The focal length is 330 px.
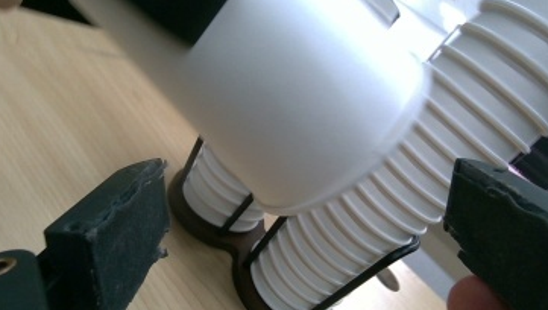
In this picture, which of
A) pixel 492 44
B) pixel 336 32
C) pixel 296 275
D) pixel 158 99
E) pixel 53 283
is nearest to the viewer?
pixel 53 283

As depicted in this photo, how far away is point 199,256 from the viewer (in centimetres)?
28.6

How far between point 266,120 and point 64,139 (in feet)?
0.92

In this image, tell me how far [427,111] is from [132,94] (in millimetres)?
359

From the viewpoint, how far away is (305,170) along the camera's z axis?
95 mm

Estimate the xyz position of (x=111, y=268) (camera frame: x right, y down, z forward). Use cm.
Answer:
(-3.5, 2.5, 7.2)

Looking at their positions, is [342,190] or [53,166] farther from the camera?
[53,166]

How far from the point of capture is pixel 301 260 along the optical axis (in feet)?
0.83

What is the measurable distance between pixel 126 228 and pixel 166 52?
44 millimetres

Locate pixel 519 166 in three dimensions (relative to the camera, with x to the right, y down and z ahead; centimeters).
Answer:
(123.6, 5.7, 162.3)

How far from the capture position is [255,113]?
88mm

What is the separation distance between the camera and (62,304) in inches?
2.62

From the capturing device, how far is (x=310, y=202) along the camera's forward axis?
10.1 centimetres

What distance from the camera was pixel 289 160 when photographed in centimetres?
9.4

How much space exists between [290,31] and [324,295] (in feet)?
0.74

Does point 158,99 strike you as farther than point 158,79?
Yes

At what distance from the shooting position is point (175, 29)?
7.2cm

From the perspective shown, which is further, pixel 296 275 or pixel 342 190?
pixel 296 275

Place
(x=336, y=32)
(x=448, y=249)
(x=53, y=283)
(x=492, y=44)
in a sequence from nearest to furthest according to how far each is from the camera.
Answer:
1. (x=53, y=283)
2. (x=336, y=32)
3. (x=492, y=44)
4. (x=448, y=249)

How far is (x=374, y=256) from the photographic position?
0.773 ft

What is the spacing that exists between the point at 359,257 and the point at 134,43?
0.675 ft

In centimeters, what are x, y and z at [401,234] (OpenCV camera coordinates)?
(8.8, 5.5, 22.5)
